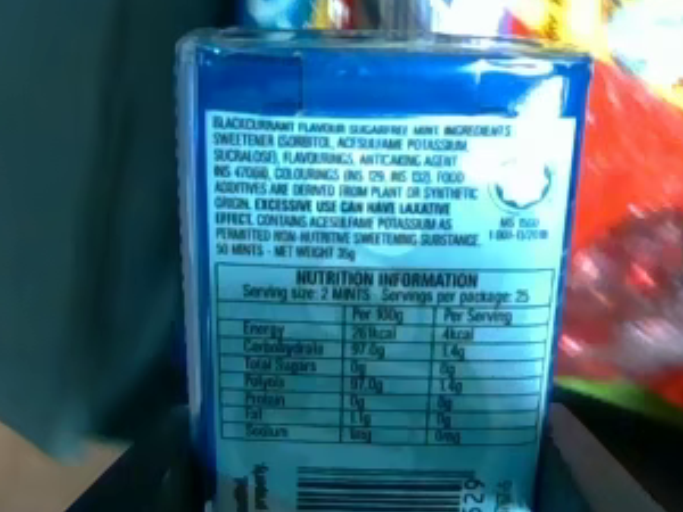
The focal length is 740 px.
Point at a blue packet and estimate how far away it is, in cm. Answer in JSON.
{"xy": [381, 151], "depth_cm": 6.6}
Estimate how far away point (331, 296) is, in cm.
7.0
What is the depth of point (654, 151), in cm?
15.8
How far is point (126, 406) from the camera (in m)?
0.174
